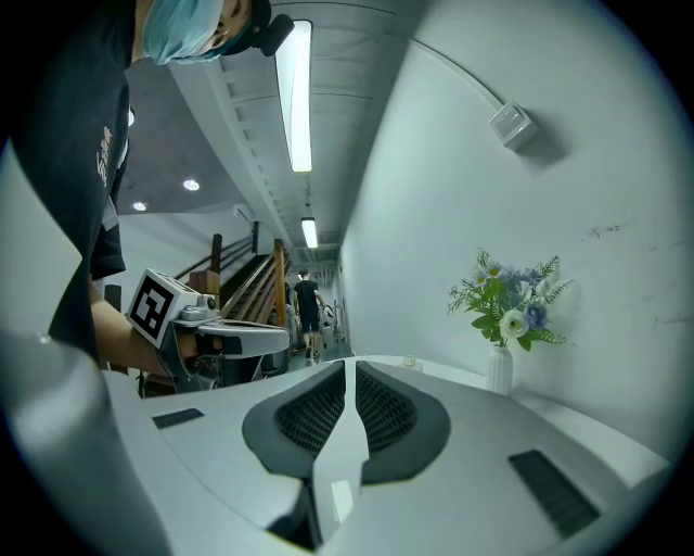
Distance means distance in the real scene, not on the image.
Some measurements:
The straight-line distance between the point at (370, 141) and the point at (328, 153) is 0.75 meters.
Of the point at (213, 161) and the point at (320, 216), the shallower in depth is the point at (213, 161).
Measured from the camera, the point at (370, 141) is 1.36 meters away.
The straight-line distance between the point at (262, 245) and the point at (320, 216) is 3.01 meters.
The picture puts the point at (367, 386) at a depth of 0.08 meters.
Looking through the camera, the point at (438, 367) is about 0.51 meters away.
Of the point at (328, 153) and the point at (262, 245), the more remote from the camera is the point at (262, 245).
